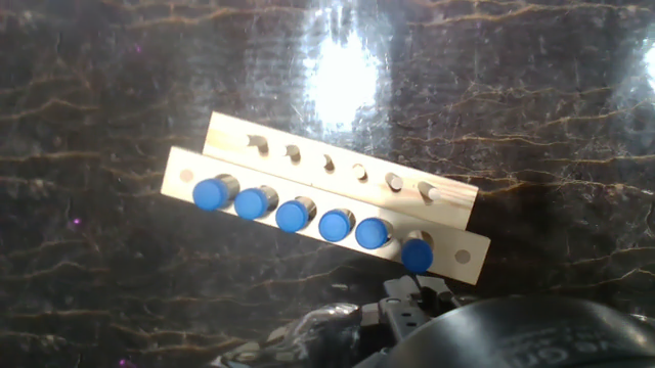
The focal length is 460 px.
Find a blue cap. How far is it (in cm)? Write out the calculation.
Position in the image: (417, 257)
Edge pixels: (401, 255), (432, 255)
Span in pixels = 432 - 401 = 31 px
Real span ~ 2.0 cm
Depth = focal length * real span / span in pixels = 460 * 2.0 / 31 = 29.7 cm
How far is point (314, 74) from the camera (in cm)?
40.2
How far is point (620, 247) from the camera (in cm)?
40.4
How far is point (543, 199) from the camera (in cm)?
40.3
